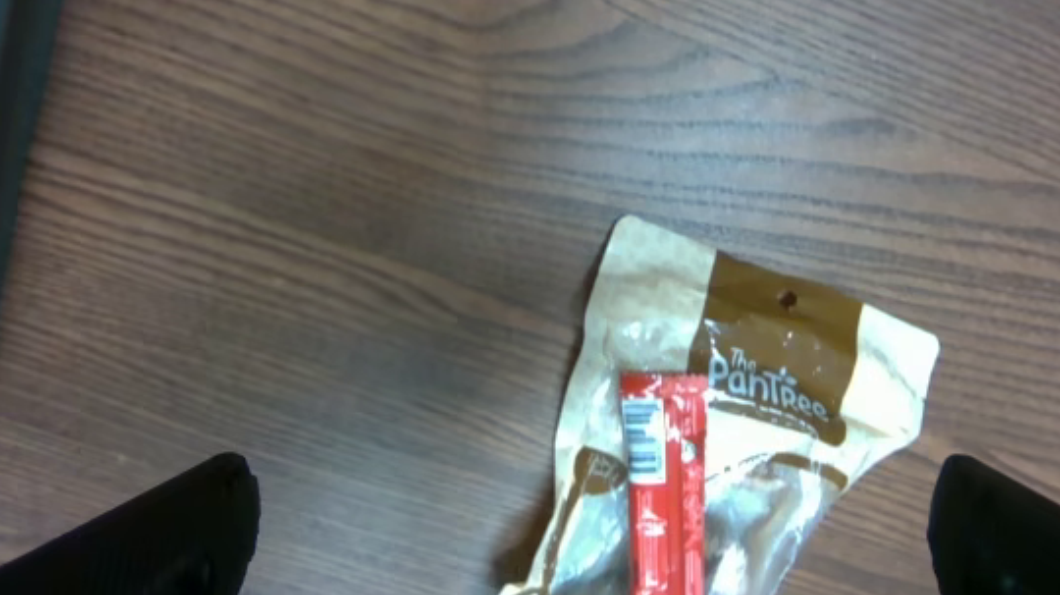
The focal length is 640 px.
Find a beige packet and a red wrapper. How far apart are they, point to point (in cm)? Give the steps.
Beige packet: pixel (815, 364), depth ≈ 25.9 cm
Red wrapper: pixel (664, 397), depth ≈ 24.5 cm
Difference in the image plane ≈ 6.4 cm
Depth difference = 25.9 − 24.5 = 1.4 cm
Total distance = √(difference in the image plane² + depth difference²) = √(6.4² + 1.4²) = 6.6 cm
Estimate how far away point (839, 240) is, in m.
0.272
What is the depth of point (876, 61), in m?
0.260
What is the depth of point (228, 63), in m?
0.245
